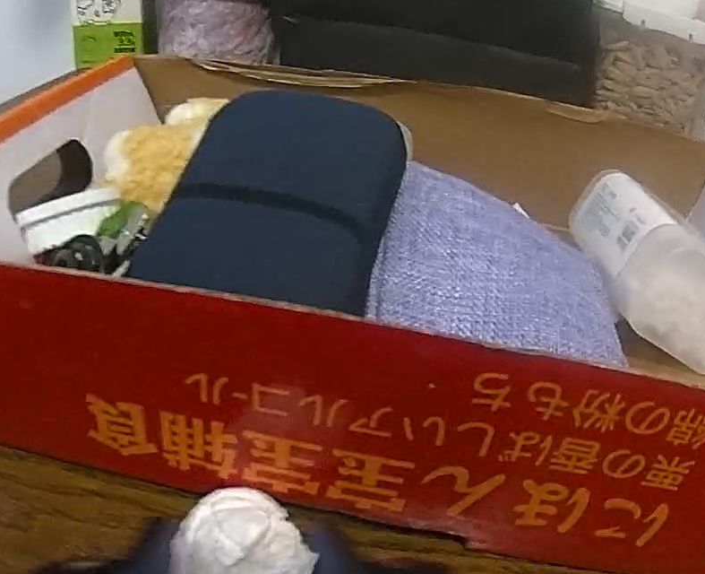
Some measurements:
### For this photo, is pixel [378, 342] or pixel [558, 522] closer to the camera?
pixel [378, 342]

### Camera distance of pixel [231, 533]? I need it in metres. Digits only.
0.126

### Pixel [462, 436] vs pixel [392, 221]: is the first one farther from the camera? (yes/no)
no

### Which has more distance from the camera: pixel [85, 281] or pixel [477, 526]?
pixel [477, 526]

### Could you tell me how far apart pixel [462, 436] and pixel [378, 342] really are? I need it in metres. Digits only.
0.031

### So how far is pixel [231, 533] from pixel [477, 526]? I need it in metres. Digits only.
0.069

